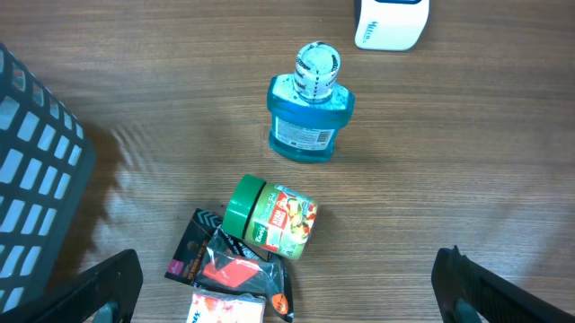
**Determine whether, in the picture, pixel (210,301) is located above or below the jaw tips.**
below

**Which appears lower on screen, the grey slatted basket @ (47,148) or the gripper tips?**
the gripper tips

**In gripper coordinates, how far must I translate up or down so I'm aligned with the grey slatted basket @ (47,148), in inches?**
1.2 in down

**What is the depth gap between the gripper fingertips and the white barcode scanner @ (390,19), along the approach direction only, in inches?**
13.8 in

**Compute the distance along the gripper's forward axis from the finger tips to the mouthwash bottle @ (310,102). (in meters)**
0.158 m

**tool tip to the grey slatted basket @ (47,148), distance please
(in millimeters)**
275 mm

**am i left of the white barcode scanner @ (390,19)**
yes

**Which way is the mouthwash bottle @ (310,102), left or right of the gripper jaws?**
right

